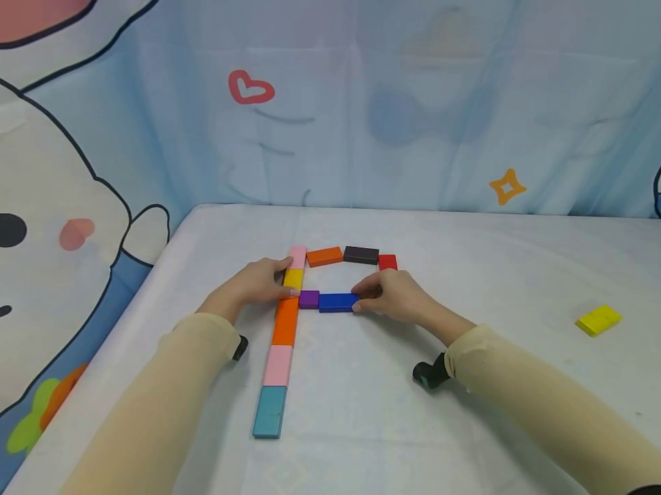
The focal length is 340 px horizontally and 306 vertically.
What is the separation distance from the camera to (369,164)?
627 mm

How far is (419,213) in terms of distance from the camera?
68.1 centimetres

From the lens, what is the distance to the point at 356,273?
1.856 feet

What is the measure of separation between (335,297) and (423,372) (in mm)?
178

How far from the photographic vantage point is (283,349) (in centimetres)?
47.0

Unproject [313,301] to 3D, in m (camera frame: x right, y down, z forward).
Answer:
(-0.026, 0.093, 0.529)

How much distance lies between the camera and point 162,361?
12.63 inches

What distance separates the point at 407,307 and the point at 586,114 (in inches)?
17.27

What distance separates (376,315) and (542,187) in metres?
0.431

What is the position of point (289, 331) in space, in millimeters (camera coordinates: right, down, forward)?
(-58, 136, 494)

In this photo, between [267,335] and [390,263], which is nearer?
[267,335]

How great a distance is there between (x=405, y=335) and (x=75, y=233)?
18.24 inches

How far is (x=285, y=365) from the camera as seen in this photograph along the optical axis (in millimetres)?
454

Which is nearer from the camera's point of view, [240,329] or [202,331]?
[202,331]

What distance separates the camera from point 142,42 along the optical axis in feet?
1.574

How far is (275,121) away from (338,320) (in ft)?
1.254

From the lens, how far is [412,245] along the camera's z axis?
0.605 meters

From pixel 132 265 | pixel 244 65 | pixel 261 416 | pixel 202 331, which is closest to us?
pixel 202 331

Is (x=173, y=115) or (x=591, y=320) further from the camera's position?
(x=173, y=115)

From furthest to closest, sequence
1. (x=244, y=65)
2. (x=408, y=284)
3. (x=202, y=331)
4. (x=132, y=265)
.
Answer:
(x=132, y=265), (x=244, y=65), (x=408, y=284), (x=202, y=331)

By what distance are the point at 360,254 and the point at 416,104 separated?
11.24 inches

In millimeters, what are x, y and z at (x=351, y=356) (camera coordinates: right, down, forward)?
(29, 168, 464)

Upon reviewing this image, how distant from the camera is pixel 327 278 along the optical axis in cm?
56.4
